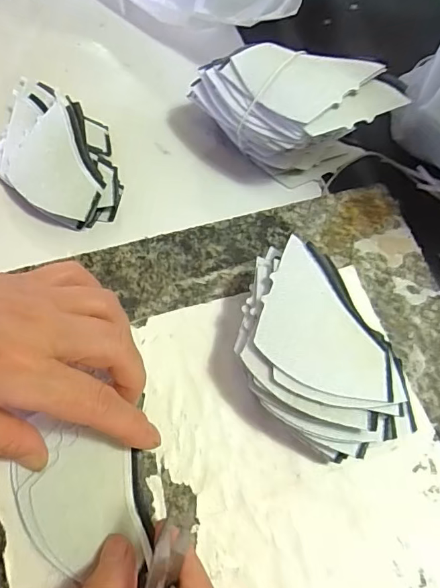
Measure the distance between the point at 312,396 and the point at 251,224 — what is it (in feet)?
0.432

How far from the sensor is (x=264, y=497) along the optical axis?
25.6cm

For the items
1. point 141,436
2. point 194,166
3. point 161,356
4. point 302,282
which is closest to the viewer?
point 141,436

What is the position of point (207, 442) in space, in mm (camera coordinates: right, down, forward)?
(-8, 85, 262)

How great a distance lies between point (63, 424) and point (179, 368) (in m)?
0.074

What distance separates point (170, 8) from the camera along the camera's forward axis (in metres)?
0.377

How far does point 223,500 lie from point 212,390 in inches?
2.34

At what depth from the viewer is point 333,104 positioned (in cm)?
29.4

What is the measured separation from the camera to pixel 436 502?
0.269m

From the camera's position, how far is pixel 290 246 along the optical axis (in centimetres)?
25.9

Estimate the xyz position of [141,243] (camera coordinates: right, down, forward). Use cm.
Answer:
(-5.4, -3.4, 30.1)

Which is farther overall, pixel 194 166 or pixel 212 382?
pixel 194 166

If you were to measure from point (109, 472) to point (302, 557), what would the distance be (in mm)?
112

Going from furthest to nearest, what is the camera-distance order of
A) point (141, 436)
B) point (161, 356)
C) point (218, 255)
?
point (218, 255) → point (161, 356) → point (141, 436)

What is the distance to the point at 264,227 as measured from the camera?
31.6 centimetres

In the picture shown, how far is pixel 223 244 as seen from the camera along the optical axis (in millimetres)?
309

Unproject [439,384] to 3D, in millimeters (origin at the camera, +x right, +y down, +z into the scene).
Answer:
(132, 55, 293)

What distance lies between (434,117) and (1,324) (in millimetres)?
275

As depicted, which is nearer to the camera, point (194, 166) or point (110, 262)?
point (110, 262)

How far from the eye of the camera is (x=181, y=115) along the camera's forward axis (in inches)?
14.66

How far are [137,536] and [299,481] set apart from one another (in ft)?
0.306

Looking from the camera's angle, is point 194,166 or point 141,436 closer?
point 141,436

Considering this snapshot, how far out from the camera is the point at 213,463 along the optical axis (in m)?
0.258
